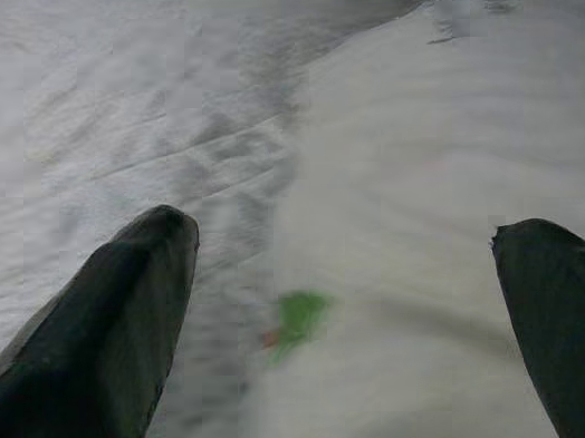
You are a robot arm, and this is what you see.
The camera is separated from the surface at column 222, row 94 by 68.9 centimetres.
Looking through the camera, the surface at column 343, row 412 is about 17.1 centimetres away.
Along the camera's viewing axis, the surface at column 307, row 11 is 107.9 centimetres out.
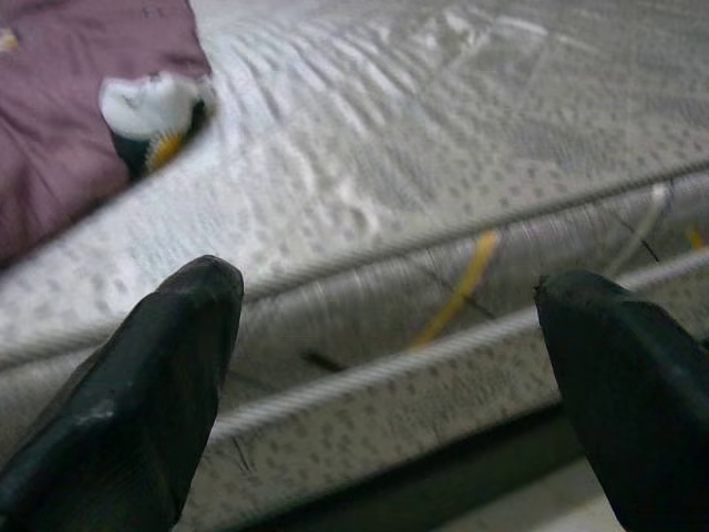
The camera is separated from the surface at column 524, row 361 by 34.3 centimetres.
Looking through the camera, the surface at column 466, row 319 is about 29.5 centimetres away.
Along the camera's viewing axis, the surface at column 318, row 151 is 38.4 centimetres out.
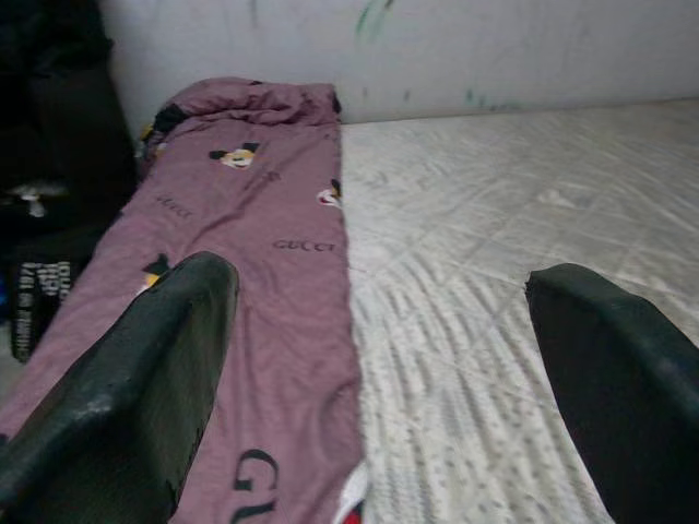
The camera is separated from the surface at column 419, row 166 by 103.0 centimetres.
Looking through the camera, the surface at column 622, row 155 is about 103.7 centimetres away.
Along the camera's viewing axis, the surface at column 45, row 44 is 83.1 centimetres out.
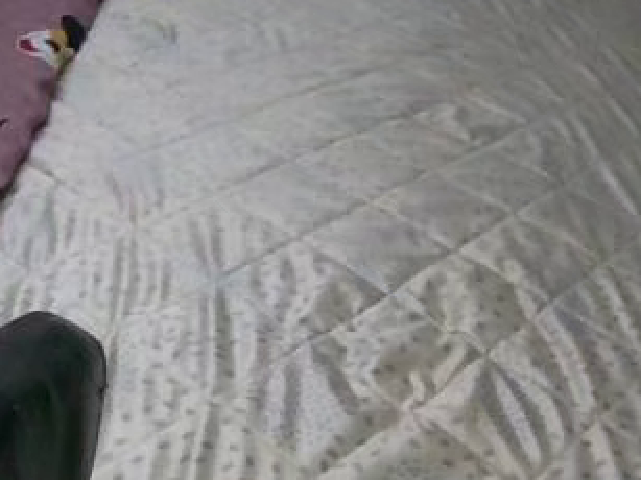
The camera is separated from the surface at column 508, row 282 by 73.8 centimetres.
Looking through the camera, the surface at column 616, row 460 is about 58.2 centimetres away.
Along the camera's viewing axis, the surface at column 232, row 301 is 66.6 centimetres out.
